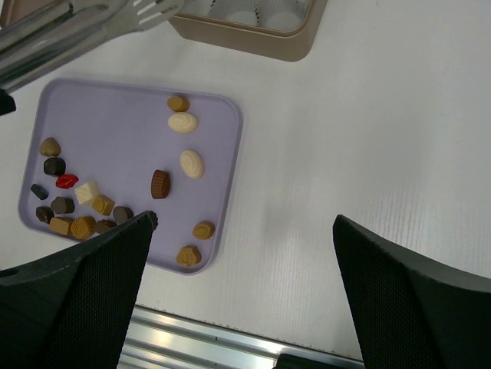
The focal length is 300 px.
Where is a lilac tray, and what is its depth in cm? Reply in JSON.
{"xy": [111, 130], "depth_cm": 40.7}
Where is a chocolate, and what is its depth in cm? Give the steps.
Location: (55, 167)
Endpoints: (44, 166), (65, 166)
Apparent size = 65 − 44 = 21 px
True size ≈ 2.7 cm
Distance = focal length × true size ÷ apparent size = 300 × 2.7 ÷ 21 = 38.6 cm
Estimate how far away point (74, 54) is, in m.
0.23
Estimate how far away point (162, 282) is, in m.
0.38
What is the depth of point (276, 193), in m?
0.35
